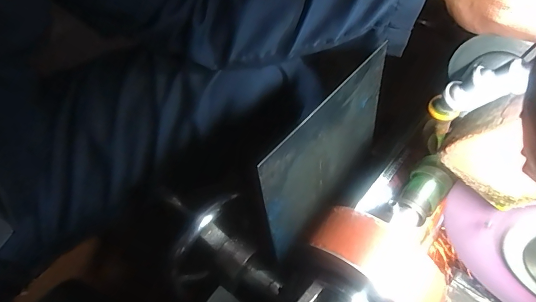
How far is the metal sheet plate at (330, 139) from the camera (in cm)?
34.7
